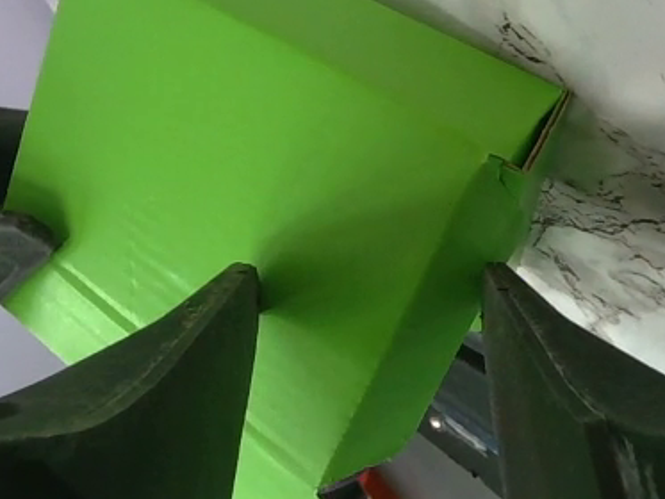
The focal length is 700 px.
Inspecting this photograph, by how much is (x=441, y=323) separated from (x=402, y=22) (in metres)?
0.067

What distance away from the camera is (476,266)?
148 mm

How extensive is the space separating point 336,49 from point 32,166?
0.311 feet

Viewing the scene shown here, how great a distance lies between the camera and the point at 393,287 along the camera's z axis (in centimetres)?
13.9

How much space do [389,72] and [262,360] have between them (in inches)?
2.72

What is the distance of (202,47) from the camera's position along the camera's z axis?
152 millimetres

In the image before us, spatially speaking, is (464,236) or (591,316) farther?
(591,316)

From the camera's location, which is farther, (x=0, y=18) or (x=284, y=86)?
(x=0, y=18)

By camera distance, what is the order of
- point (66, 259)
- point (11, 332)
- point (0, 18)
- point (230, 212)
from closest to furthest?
1. point (230, 212)
2. point (66, 259)
3. point (0, 18)
4. point (11, 332)

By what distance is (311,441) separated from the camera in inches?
6.03

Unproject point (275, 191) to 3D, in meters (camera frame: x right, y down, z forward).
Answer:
(-0.012, -0.012, 0.149)

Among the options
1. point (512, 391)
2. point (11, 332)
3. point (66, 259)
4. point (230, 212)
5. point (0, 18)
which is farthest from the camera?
point (11, 332)

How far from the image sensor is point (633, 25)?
4.43 inches

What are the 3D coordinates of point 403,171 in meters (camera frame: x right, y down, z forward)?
(0.014, -0.015, 0.132)

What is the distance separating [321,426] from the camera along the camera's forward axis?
15.1cm

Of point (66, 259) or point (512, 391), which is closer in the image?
point (512, 391)

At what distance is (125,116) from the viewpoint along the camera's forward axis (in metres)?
0.168

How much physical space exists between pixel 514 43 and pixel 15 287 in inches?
5.66

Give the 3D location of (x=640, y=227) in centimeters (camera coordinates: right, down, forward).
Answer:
(6.7, -0.5, 14.7)

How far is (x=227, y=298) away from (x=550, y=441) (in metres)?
0.062

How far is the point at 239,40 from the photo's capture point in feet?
0.481

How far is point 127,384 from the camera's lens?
89 mm

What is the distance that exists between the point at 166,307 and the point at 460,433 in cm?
24.8
